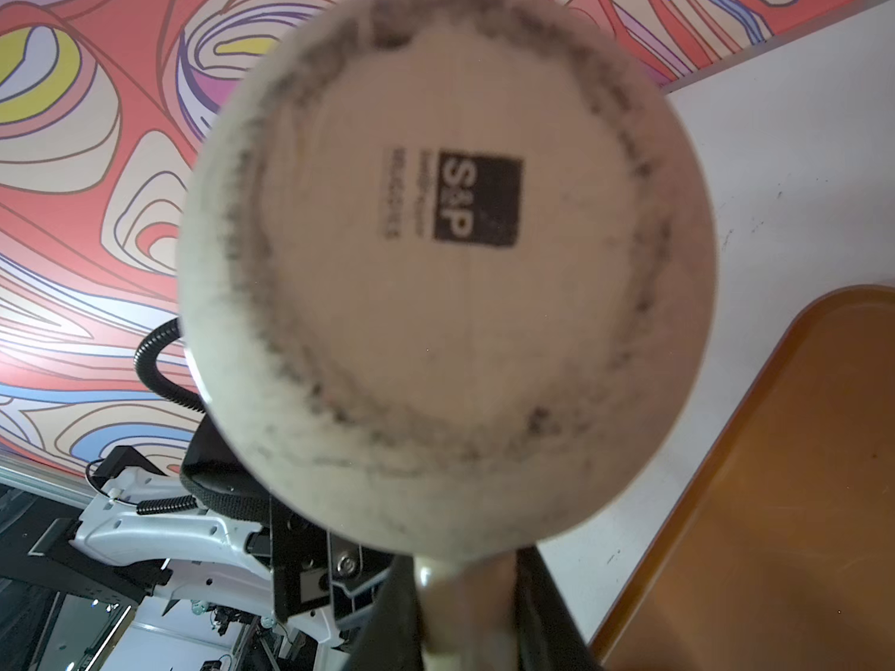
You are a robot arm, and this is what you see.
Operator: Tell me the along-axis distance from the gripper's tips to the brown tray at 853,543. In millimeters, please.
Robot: Approximately 70 millimeters.
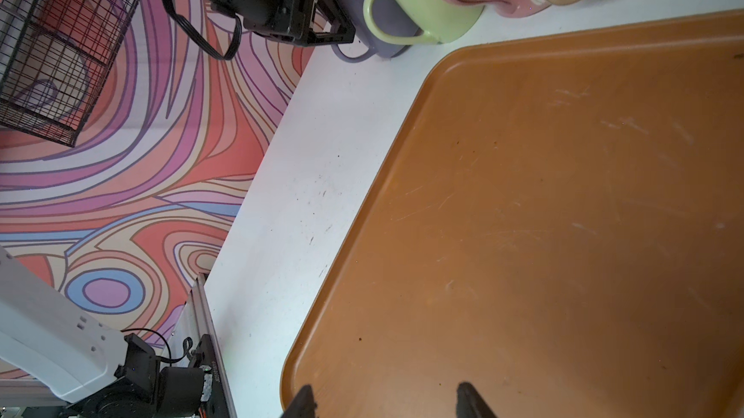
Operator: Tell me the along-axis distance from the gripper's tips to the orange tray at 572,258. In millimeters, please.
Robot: Approximately 82 millimeters.
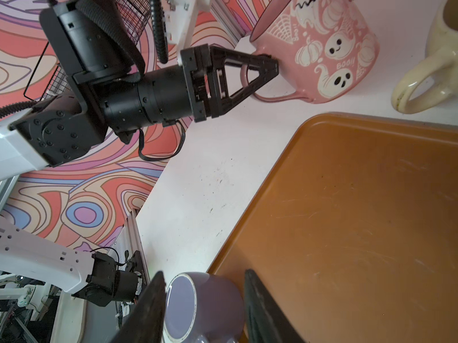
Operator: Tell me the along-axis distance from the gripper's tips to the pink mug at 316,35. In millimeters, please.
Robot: Approximately 160 millimeters.
